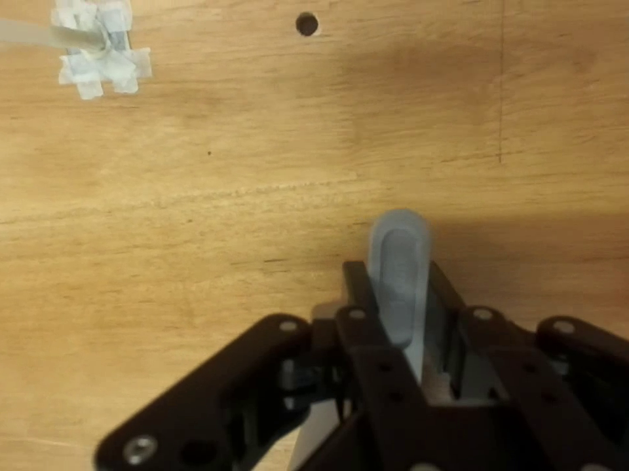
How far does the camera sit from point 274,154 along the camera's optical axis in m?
0.230

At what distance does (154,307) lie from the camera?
10.55 inches

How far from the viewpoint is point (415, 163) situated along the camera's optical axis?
222mm

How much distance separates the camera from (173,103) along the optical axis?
229 mm

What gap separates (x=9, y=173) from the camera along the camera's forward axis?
25.5 centimetres

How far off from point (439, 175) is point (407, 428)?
0.160 metres

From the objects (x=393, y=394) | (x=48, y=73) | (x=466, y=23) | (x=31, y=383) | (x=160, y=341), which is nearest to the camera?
(x=393, y=394)

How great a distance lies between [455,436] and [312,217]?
0.521 feet

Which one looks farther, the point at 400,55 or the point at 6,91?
the point at 6,91

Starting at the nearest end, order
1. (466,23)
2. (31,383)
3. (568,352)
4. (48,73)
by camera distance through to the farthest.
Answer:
(568,352)
(466,23)
(48,73)
(31,383)

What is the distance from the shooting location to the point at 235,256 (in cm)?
25.0

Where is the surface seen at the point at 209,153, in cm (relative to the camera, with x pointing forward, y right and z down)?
(23.5, -5.1, -4.0)

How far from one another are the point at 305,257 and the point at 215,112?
3.28 inches

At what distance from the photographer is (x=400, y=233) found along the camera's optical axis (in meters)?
0.152

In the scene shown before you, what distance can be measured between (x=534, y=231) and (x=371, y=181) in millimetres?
78

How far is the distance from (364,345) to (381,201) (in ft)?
0.421

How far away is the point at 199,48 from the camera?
8.66 inches

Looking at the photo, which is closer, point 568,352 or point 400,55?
point 568,352

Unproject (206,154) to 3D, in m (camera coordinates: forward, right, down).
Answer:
(0.235, -0.053, -0.040)

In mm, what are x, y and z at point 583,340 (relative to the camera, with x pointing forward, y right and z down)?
(116, 64, 25)

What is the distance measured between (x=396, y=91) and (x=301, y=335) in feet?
0.448

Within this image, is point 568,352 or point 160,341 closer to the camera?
point 568,352

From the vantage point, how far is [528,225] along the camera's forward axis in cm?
22.3
